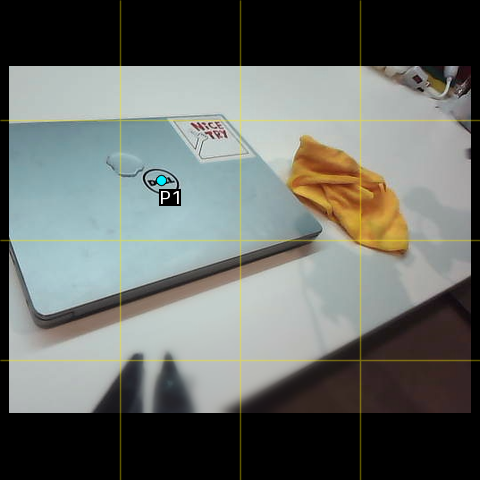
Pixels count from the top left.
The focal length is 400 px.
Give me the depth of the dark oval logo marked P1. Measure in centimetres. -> 43.8
